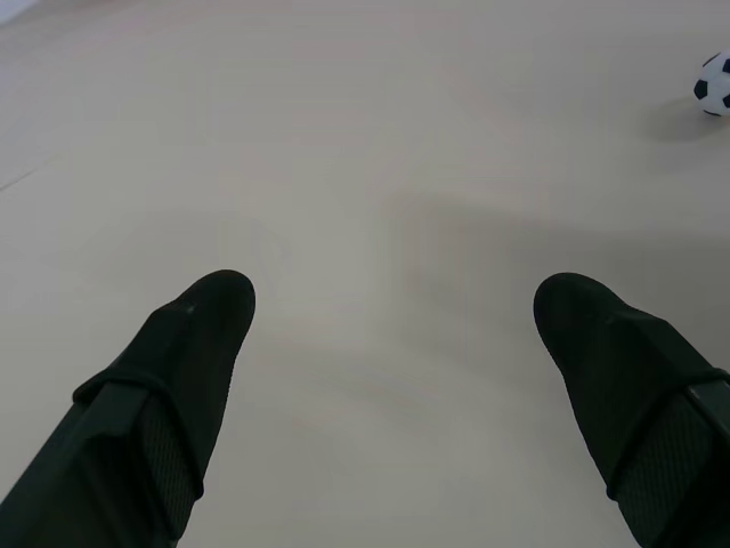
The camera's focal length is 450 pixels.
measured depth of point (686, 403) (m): 0.060
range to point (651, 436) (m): 0.066
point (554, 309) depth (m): 0.096
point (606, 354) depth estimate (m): 0.077
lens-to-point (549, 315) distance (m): 0.098
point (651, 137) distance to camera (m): 0.169
